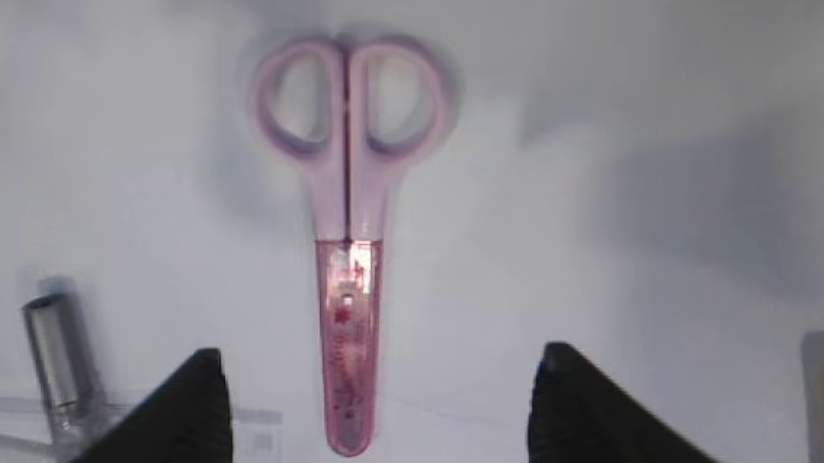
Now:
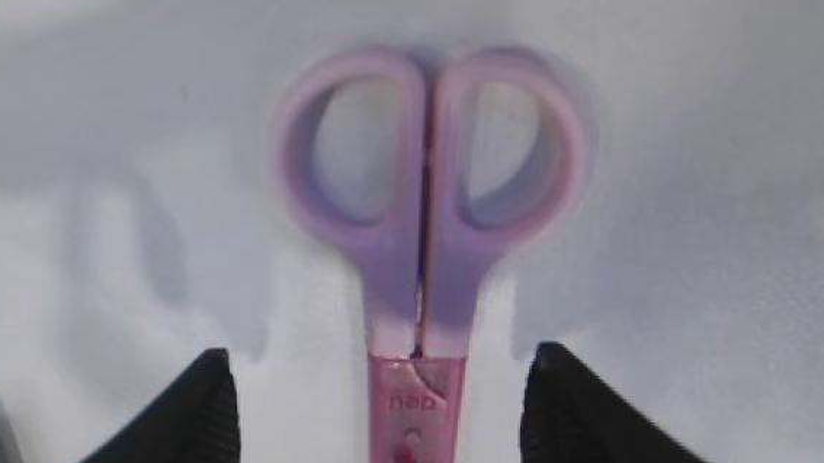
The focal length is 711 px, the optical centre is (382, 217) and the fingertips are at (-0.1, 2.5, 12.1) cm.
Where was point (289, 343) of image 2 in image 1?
[258, 231]
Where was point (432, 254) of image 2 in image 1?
[353, 171]
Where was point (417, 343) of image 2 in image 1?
[347, 231]
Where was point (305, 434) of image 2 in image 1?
[276, 302]
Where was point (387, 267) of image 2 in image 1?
[325, 181]
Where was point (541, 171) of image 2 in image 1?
[421, 114]
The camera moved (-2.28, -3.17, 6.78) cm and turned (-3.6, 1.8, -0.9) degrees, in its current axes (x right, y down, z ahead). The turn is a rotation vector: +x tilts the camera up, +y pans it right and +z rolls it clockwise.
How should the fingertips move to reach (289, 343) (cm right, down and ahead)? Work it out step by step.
Same point in image 1: (258, 231)
Lens distortion: small
With the camera's turn undone = (258, 231) rotated by (3.6, -1.8, 0.9) degrees = (235, 184)
Parallax in y = 184 - 343 = -159 px
Pixels from centre = 184 - 217 = -33 px
Depth = (focal length * move down - pixels from centre * move ahead) / parallax = (711 * (-3.17) - (-33) * 6.78) / (-159) = (-2253.87 - (-223.74)) / (-159) = -2030.13 / (-159) = 12.8 cm
Right of the camera = (x - centre x) * depth / focal length = (289 - 382) * 12.8 / 711 = -1.7 cm
Down from the camera = (y - centre y) * depth / focal length = (343 - 217) * 12.8 / 711 = 2.3 cm
Offset = (right, down, depth) - fingertips = (-1.7, 2.3, 12.8) - (-0.1, 2.5, 12.1) = (-1.6, -0.2, 0.7) cm
Is that point where the fingertips would close? maybe
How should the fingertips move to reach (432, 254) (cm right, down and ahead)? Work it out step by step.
Same point in image 1: (353, 171)
Lens distortion: small
With the camera's turn undone = (353, 171) rotated by (3.6, -1.8, 0.9) degrees = (331, 125)
Parallax in y = 125 - 254 = -129 px
Pixels from centre = 125 - 217 = -92 px
Depth = (focal length * move down - pixels from centre * move ahead) / parallax = (711 * (-3.17) - (-92) * 6.78) / (-129) = (-2253.87 - (-623.76)) / (-129) = -1630.11 / (-129) = 12.6 cm
Right of the camera = (x - centre x) * depth / focal length = (432 - 382) * 12.6 / 711 = 0.9 cm
Down from the camera = (y - centre y) * depth / focal length = (254 - 217) * 12.6 / 711 = 0.7 cm
Offset = (right, down, depth) - fingertips = (0.9, 0.7, 12.6) - (-0.1, 2.5, 12.1) = (1.0, -1.8, 0.5) cm
Is that point where the fingertips would close? maybe
